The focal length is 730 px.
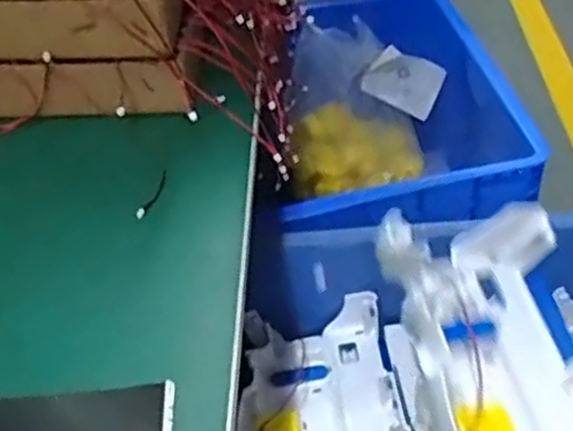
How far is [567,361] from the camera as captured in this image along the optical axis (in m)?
0.475

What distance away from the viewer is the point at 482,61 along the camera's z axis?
873 millimetres

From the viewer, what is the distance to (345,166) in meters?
0.975

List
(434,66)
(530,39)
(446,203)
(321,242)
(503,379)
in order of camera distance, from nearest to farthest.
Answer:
(503,379) → (321,242) → (446,203) → (434,66) → (530,39)

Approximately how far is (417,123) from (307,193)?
18.4 cm

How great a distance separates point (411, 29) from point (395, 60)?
49 millimetres

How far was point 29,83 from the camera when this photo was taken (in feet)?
1.751

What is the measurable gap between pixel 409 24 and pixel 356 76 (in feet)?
0.321

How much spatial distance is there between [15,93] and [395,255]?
0.959 ft

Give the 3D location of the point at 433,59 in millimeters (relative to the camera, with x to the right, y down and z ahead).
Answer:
(198, -208, 974)

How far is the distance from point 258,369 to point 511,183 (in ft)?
1.037

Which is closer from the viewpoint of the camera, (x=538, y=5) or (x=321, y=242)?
(x=321, y=242)

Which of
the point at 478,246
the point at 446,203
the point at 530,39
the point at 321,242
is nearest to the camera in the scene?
the point at 478,246

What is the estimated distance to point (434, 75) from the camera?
3.178ft

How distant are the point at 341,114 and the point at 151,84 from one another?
51.8 centimetres

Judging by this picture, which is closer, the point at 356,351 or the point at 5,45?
the point at 5,45

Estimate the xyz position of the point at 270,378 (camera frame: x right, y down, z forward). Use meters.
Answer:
(-0.014, 0.154, 0.688)

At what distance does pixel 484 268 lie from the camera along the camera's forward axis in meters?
0.501

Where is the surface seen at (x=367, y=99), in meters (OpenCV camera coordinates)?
(0.113, -0.158, 1.006)

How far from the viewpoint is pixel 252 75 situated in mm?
582

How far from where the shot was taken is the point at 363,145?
1.033 m

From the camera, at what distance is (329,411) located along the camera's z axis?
66.0 centimetres

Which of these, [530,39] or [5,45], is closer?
[5,45]
